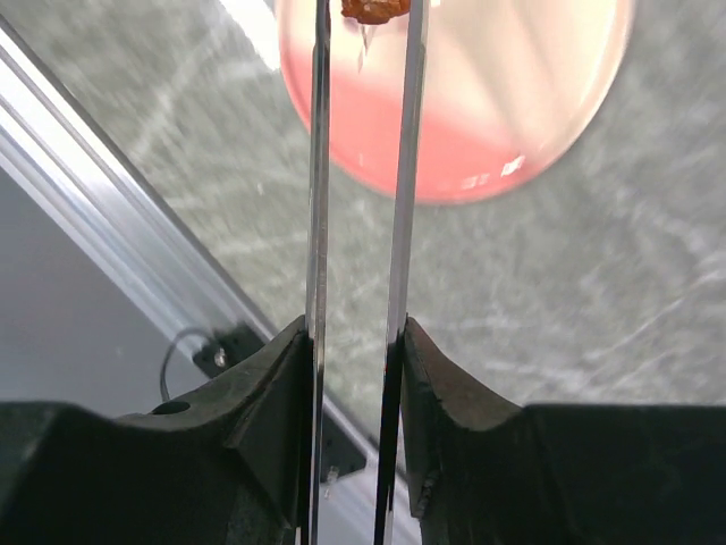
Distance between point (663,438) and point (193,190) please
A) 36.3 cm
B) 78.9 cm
A)
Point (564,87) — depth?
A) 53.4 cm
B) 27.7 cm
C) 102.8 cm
B)
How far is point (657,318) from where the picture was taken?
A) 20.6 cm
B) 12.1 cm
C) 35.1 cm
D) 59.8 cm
C)
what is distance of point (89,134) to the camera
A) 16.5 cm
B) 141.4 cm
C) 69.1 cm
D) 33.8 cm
D)
